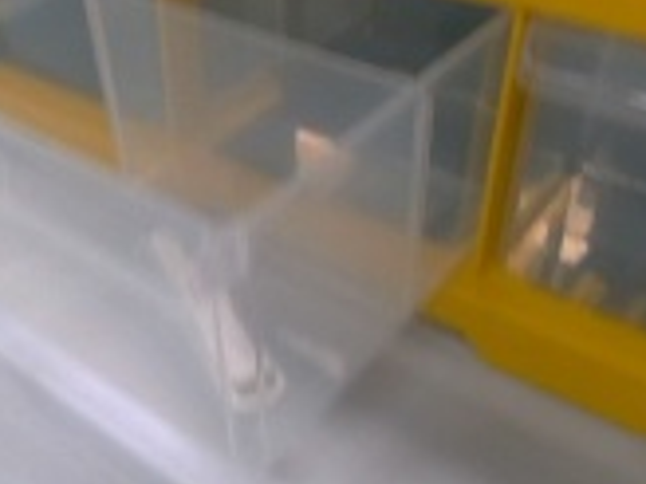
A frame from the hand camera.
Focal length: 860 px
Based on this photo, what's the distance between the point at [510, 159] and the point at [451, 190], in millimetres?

approx. 22 mm

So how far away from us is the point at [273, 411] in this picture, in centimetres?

approx. 19.5 cm

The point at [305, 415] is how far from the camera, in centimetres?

approx. 20.9 cm

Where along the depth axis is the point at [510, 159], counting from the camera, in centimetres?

approx. 23.5 cm

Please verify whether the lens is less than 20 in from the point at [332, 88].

yes

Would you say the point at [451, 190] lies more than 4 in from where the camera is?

yes

